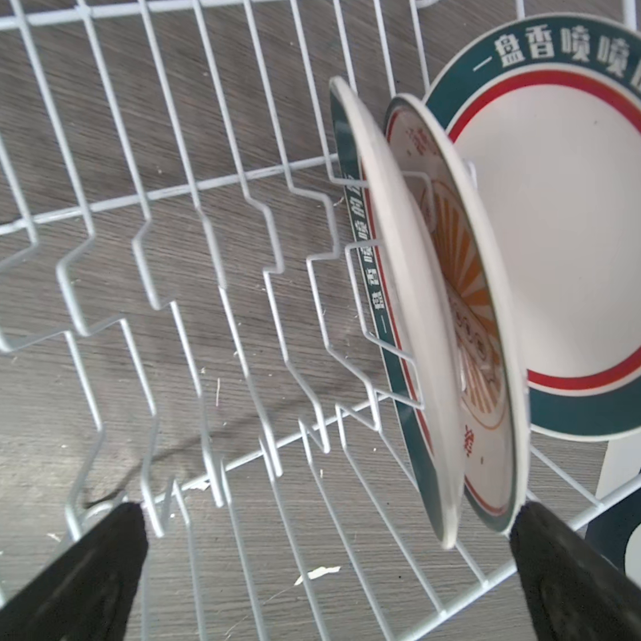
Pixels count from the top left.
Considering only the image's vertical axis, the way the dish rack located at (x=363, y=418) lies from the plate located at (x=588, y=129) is down.
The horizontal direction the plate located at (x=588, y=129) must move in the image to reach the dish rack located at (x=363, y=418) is left.
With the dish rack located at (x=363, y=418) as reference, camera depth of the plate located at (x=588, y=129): closer.
